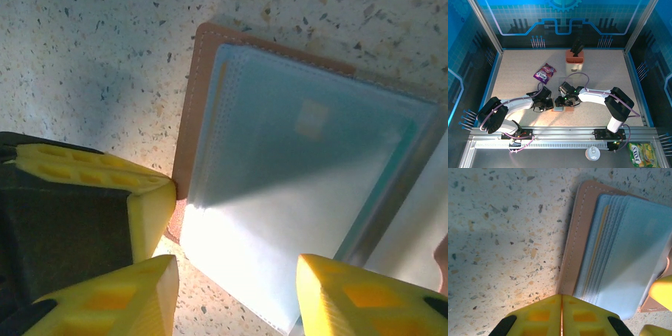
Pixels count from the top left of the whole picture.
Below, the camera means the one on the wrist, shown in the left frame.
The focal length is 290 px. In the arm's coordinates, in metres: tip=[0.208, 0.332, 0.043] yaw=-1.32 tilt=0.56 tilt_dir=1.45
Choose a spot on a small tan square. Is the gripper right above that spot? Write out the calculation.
Small tan square: at (313, 120)
Where the gripper would land: (259, 244)
Offset right in the image ~ 0.017 m
Offset up in the image ~ 0.046 m
Image right, in the arm's axes = (cos(yaw), sin(yaw)) = (cos(-1.32), sin(-1.32)) = (0.248, -0.969)
Image up, in the arm's axes = (-sin(yaw), cos(yaw)) = (0.969, 0.248)
Move = offset right * image right + offset up * image up = 0.017 * (0.248, -0.969) + 0.046 * (0.969, 0.248) = (0.049, -0.005) m
Target = tip + move = (0.208, 0.332) + (0.049, -0.005) = (0.257, 0.327) m
Length of the move = sqrt(0.049**2 + (-0.005)**2) = 0.049 m
Lined up (within 0.02 m)? 0.049 >= 0.02, so no
